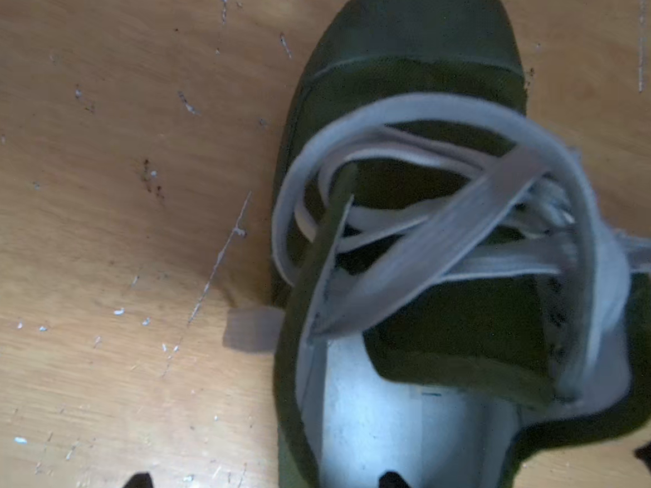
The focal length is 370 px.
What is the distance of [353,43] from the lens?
147mm

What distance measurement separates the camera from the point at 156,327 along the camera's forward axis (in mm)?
148

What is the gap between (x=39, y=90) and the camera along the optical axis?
137mm

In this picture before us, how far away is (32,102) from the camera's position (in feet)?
0.447

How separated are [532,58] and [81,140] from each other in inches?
8.29

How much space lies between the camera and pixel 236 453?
0.156 m

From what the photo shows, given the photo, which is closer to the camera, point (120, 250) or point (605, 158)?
point (120, 250)

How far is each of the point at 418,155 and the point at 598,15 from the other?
0.163 meters

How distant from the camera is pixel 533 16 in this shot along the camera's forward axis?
0.210m

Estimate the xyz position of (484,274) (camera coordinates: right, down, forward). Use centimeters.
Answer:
(3.8, 0.8, 10.2)

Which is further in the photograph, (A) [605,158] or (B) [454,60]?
(A) [605,158]

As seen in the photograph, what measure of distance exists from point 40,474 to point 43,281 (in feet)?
0.250

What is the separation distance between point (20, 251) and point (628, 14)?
0.304 m

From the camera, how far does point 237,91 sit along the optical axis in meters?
0.163

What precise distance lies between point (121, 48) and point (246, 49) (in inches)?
2.05

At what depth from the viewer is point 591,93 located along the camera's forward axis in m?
0.219

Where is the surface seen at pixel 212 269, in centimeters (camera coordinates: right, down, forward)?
(-4.9, 1.1, 15.6)

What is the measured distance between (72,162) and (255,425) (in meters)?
0.131

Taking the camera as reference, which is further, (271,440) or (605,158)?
(605,158)

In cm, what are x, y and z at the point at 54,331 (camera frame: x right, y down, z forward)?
(-11.2, 3.4, 13.5)

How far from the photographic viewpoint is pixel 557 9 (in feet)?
0.702
